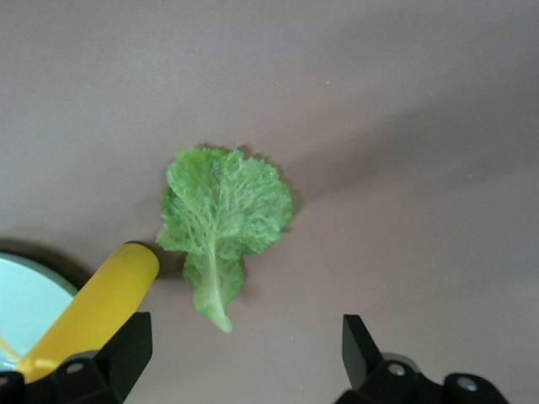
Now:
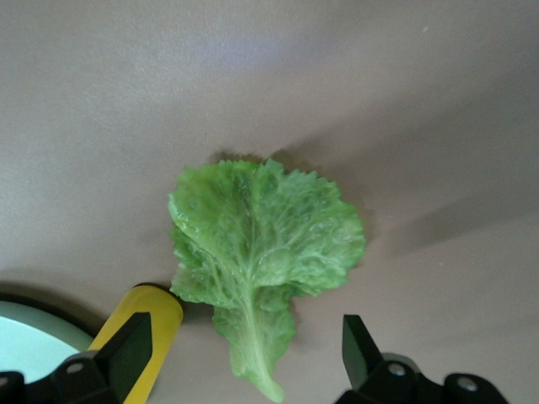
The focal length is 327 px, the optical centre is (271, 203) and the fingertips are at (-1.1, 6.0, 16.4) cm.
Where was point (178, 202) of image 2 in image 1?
[173, 171]
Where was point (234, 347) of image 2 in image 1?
[197, 287]
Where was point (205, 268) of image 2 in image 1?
[182, 227]
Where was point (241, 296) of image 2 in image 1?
[208, 245]
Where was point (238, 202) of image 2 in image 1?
[211, 178]
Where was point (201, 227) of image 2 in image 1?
[187, 189]
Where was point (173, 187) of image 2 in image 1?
[169, 163]
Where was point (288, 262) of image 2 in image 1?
[242, 219]
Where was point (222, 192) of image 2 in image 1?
[202, 169]
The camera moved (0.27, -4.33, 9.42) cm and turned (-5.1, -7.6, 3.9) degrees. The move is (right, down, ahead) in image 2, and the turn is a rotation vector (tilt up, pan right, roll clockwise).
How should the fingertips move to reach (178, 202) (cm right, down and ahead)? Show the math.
In image 1: (173, 171)
Lens distortion: small
Corrected for the turn = (173, 171) rotated by (5.1, 7.6, -3.9) degrees = (215, 148)
Parallax in y = 148 - 202 = -54 px
Pixels from centre = 148 - 203 = -55 px
Depth = (focal length * move down - pixels from centre * move ahead) / parallax = (327 * (-4.33) - (-55) * 9.42) / (-54) = (-1415.91 - (-518.1)) / (-54) = -897.81 / (-54) = 16.6 cm
Right of the camera = (x - centre x) * depth / focal length = (178 - 271) * 16.6 / 327 = -4.7 cm
Down from the camera = (y - centre y) * depth / focal length = (202 - 203) * 16.6 / 327 = -0.1 cm
From the fingertips = (right, down, depth) - fingertips = (-4.7, -0.1, 16.6) - (-1.1, 6.0, 16.4) = (-3.6, -6.1, 0.2) cm
Between the fingers? no
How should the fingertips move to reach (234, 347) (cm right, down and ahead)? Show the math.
In image 1: (197, 287)
Lens distortion: small
Corrected for the turn = (197, 287) rotated by (5.1, 7.6, -3.9) degrees = (247, 258)
Parallax in y = 258 - 347 = -89 px
Pixels from centre = 258 - 203 = 55 px
Depth = (focal length * move down - pixels from centre * move ahead) / parallax = (327 * (-4.33) - 55 * 9.42) / (-89) = (-1415.91 - 518.1) / (-89) = -1934.01 / (-89) = 21.7 cm
Right of the camera = (x - centre x) * depth / focal length = (234 - 271) * 21.7 / 327 = -2.5 cm
Down from the camera = (y - centre y) * depth / focal length = (347 - 203) * 21.7 / 327 = 9.6 cm
From the fingertips = (right, down, depth) - fingertips = (-2.5, 9.6, 21.7) - (-1.1, 6.0, 16.4) = (-1.4, 3.6, 5.3) cm
Between the fingers? no
